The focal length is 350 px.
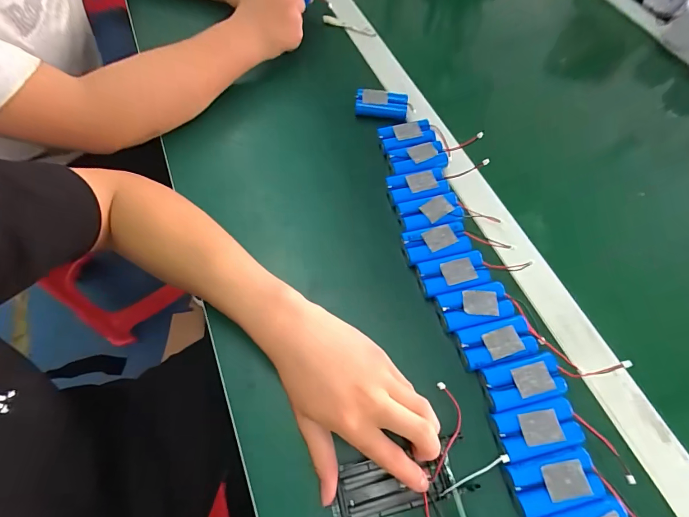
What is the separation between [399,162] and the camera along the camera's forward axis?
40.9cm

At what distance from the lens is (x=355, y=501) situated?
26.8 centimetres

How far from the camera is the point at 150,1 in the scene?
0.603 metres

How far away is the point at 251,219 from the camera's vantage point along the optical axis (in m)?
0.600

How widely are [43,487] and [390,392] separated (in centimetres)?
26.4

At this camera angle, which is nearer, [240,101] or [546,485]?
[546,485]

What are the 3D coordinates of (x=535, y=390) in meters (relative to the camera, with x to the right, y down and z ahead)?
(0.160, 0.110, 0.296)

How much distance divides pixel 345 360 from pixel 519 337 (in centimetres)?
16.4

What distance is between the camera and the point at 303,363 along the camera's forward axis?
0.265 meters

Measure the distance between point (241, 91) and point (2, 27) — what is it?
0.262 m

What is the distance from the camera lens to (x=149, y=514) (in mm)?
412

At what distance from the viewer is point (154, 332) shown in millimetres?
1011

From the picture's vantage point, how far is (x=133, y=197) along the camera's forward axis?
13.13 inches

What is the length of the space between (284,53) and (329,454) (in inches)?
19.67

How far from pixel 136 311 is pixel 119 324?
0.065 meters

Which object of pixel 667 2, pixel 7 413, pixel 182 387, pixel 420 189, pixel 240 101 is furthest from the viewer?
pixel 667 2

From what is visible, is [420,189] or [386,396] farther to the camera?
[420,189]

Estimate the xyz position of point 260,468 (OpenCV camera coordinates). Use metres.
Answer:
(-0.070, 0.176, 0.297)

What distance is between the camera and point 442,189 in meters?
0.394

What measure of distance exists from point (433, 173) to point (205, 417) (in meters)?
0.407

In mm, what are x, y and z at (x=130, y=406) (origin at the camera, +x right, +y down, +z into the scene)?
(-251, 174, 416)

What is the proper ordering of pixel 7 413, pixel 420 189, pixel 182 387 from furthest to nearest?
pixel 182 387, pixel 420 189, pixel 7 413
